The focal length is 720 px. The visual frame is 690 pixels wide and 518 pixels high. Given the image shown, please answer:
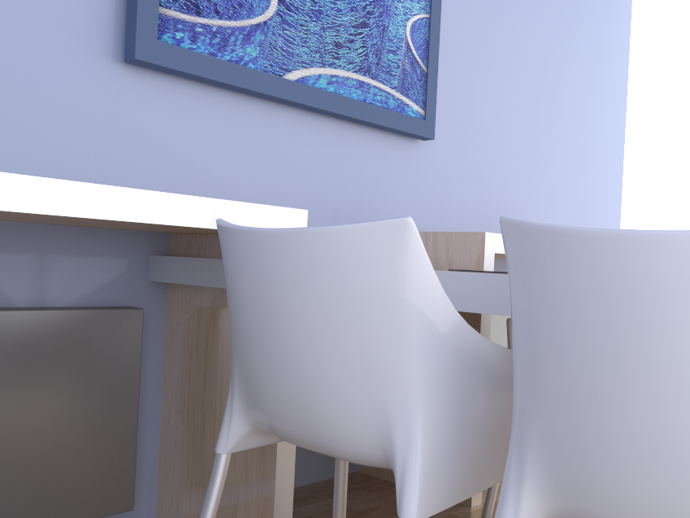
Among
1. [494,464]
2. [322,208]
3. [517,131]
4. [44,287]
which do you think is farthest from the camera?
[517,131]

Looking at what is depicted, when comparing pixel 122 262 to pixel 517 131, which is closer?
pixel 122 262

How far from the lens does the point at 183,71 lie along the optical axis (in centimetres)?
184

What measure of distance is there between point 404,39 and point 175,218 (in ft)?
4.69

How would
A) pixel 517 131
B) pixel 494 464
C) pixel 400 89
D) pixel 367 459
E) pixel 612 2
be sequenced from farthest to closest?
pixel 612 2, pixel 517 131, pixel 400 89, pixel 494 464, pixel 367 459

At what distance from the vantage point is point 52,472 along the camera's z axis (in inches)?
63.2

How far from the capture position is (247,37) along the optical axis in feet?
6.56

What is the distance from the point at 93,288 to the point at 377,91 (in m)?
1.17

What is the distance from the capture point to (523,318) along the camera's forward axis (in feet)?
2.90

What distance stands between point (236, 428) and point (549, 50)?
2.76m

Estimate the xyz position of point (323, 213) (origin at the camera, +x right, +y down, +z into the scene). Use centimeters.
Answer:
(-7, -15, 235)

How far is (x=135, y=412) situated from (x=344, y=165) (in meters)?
1.08

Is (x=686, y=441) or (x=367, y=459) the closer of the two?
(x=686, y=441)

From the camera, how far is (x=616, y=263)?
2.48ft

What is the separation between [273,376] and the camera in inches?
45.6

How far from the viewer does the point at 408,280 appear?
1.02 m

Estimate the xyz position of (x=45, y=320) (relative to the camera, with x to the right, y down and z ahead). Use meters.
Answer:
(-0.67, 0.14, 1.58)

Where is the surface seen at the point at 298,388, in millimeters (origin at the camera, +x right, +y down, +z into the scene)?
(-73, 202, 1123)

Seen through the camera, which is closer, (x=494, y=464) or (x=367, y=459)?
(x=367, y=459)

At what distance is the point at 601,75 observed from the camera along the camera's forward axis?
3877 millimetres

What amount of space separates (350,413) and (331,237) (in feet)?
0.88

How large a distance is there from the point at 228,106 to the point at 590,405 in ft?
4.92

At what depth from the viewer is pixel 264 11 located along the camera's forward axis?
6.70 feet
